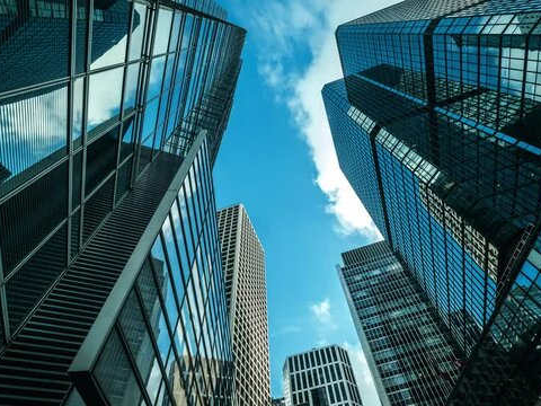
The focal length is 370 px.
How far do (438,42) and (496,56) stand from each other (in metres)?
13.3

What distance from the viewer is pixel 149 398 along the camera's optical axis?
1154cm

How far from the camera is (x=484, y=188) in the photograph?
48499mm

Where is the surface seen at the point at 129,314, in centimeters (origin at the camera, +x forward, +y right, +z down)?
(1026, -387, 304)

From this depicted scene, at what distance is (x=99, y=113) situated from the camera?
12579 mm

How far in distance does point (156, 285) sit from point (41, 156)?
18.6 ft

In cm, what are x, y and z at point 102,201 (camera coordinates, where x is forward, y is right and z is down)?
(1737, -779, -8)

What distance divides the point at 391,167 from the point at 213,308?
183ft

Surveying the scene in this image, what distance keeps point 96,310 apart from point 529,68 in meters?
47.2

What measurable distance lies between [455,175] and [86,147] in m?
53.7

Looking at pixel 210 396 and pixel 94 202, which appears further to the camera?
pixel 210 396

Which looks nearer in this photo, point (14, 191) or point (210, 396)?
point (14, 191)

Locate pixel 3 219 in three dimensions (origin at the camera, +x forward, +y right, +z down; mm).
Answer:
(8378, -5922, 364)

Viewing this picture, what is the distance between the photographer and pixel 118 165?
17473 millimetres

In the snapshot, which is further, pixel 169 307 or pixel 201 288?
pixel 201 288

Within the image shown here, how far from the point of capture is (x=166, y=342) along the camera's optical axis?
1366 cm

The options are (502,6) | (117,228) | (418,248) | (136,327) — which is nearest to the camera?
(136,327)

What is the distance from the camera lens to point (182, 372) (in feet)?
52.6

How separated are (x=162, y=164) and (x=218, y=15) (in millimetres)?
32060

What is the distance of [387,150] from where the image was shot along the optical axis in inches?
2835

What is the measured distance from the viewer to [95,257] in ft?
49.3

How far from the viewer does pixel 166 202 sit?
52.5 feet

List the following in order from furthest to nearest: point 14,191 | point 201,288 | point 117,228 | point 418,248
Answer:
point 418,248 → point 201,288 → point 117,228 → point 14,191
